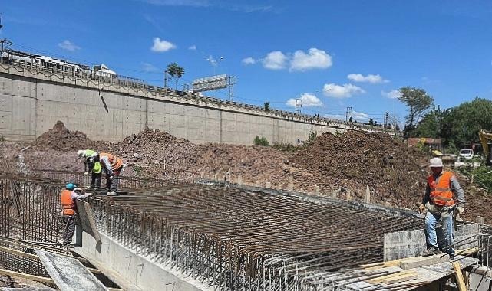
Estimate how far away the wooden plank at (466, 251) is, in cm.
683.4
